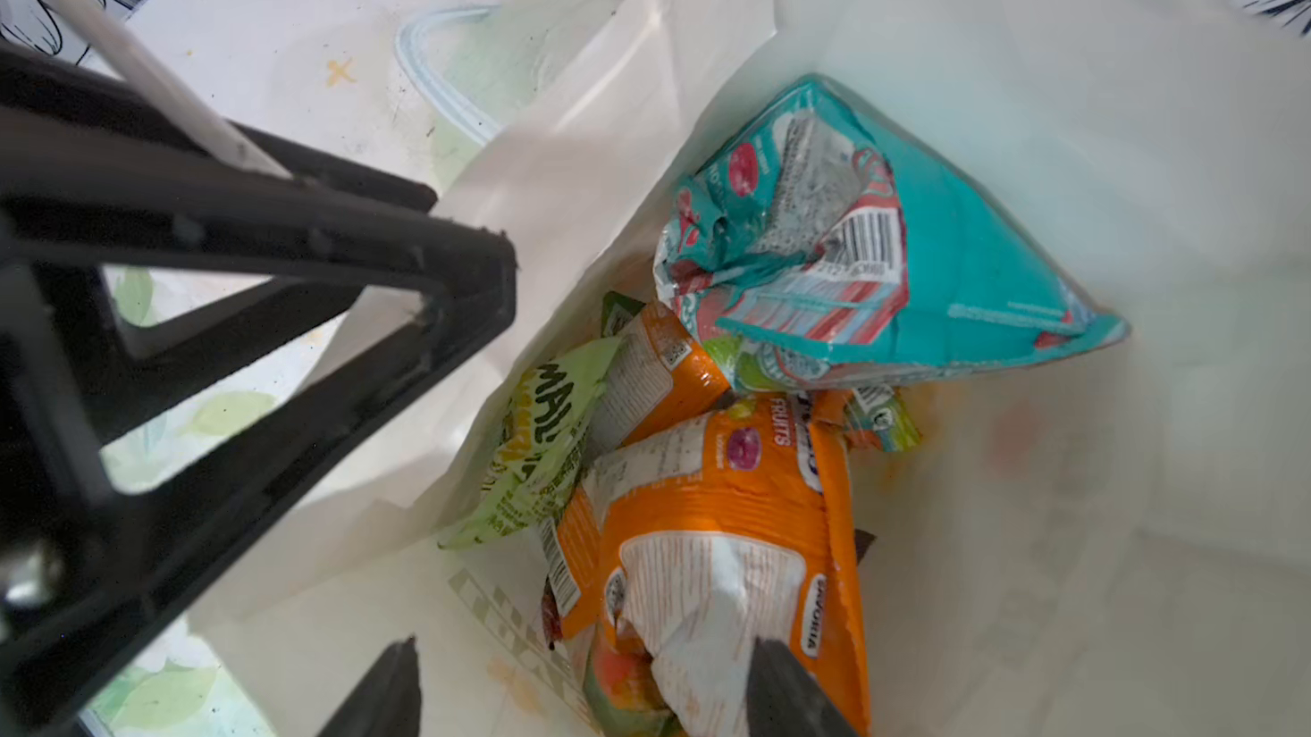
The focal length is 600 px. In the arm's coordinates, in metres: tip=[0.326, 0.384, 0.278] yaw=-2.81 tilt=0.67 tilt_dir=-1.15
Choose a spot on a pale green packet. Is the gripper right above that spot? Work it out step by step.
Pale green packet: pixel (538, 456)
Spot straight below the gripper: (599, 572)
Error right in the image ~ -0.024 m
Error up in the image ~ 0.032 m
Image right, in the arm's axes = (cos(yaw), sin(yaw)) = (cos(-2.81), sin(-2.81)) = (-0.946, -0.326)
Image up, in the arm's axes = (-sin(yaw), cos(yaw)) = (0.326, -0.946)
Move = error right * image right + error up * image up = -0.024 * (-0.946, -0.326) + 0.032 * (0.326, -0.946) = (0.033, -0.022) m
Target = tip + move = (0.326, 0.384) + (0.033, -0.022) = (0.359, 0.362) m
Distance to move = sqrt(0.033**2 + (-0.022)**2) = 0.040 m
Lined up (within 0.02 m)? 0.040 >= 0.02, so no
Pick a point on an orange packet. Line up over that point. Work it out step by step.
Orange packet: pixel (717, 500)
Spot straight below the gripper: (599, 572)
Error right in the image ~ 0.035 m
Error up in the image ~ 0.020 m
Image right, in the arm's axes = (cos(yaw), sin(yaw)) = (cos(-2.81), sin(-2.81)) = (-0.946, -0.326)
Image up, in the arm's axes = (-sin(yaw), cos(yaw)) = (0.326, -0.946)
Move = error right * image right + error up * image up = 0.035 * (-0.946, -0.326) + 0.020 * (0.326, -0.946) = (-0.027, -0.030) m
Target = tip + move = (0.326, 0.384) + (-0.027, -0.030) = (0.299, 0.354) m
Distance to move = sqrt((-0.027)**2 + (-0.030)**2) = 0.040 m
Lined up already (within 0.02 m)? 0.040 >= 0.02, so no
